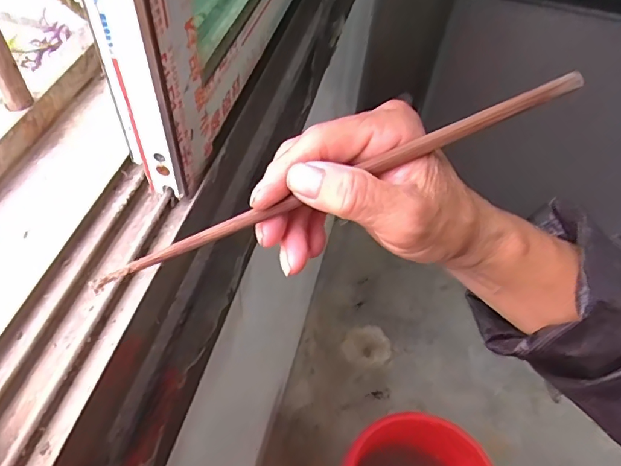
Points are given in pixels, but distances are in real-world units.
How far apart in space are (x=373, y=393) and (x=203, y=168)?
42.32 inches

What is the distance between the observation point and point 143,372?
10.87 inches

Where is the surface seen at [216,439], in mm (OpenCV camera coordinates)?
(-200, 438, 1020)

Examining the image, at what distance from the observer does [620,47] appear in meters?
0.67

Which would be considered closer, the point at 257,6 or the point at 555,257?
the point at 555,257

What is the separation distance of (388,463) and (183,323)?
2.700 feet

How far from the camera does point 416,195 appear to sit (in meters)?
0.21

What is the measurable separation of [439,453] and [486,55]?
2.771 ft

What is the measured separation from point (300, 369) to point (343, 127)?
43.43 inches

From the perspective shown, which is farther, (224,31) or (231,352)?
(231,352)

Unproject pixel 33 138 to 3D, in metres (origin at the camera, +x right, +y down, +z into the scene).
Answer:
(-0.207, -0.071, 0.359)

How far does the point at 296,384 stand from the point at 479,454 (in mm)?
461

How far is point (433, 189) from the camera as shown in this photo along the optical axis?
0.22m

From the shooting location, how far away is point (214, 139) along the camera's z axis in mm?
327

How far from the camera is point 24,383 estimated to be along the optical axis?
24.6 cm

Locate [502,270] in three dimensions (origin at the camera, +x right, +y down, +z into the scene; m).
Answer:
(0.103, 0.020, 0.258)

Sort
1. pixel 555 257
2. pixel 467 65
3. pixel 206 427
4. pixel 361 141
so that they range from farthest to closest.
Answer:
pixel 467 65 → pixel 206 427 → pixel 555 257 → pixel 361 141

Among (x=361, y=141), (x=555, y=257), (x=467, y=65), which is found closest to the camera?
(x=361, y=141)

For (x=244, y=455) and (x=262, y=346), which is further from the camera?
(x=262, y=346)

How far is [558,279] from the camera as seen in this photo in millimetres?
250

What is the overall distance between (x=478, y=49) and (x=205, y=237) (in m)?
1.03

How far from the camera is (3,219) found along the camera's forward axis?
323mm

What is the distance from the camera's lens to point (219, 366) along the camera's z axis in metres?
1.06
